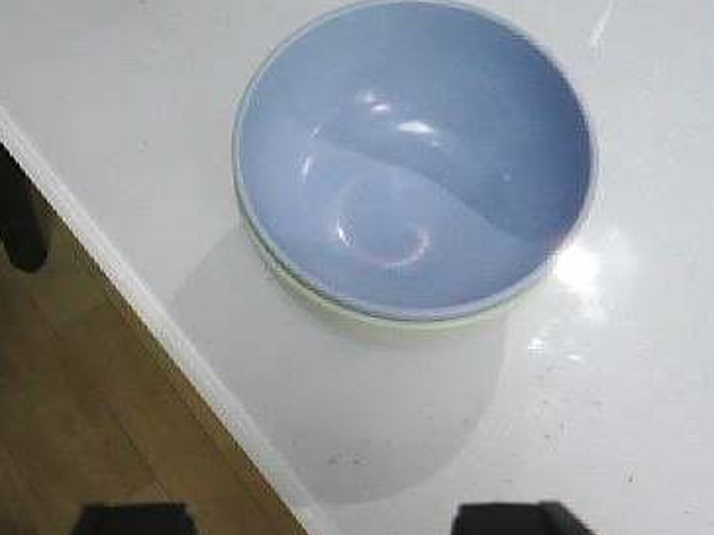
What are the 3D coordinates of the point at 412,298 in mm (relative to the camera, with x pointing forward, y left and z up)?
(389, -22, -13)

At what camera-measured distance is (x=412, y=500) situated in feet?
1.21

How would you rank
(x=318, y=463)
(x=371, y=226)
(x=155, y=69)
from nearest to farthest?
(x=318, y=463), (x=371, y=226), (x=155, y=69)

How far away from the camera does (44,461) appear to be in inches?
45.72

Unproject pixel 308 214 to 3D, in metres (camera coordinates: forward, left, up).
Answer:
(0.402, 0.020, 0.022)

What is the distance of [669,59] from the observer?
1.595 ft

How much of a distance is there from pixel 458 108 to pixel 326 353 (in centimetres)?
11.7

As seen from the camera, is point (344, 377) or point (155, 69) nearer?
point (344, 377)

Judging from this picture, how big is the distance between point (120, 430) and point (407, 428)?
2.867ft

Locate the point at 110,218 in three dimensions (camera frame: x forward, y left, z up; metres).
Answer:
(0.420, 0.108, 0.022)

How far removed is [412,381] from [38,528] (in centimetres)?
87.4

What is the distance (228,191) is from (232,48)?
8.2cm

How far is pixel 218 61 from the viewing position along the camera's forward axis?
467mm

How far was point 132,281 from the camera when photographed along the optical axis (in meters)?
0.41

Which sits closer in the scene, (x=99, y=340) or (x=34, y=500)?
(x=34, y=500)

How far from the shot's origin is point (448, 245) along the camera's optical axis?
15.99 inches

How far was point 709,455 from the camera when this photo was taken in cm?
38.7

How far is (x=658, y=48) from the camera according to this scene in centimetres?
48.9

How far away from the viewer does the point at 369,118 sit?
1.369ft

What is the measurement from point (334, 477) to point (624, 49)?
26.1cm

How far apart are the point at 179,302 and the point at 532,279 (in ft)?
0.49

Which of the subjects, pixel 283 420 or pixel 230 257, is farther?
pixel 230 257

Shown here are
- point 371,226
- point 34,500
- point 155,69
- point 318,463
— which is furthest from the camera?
point 34,500
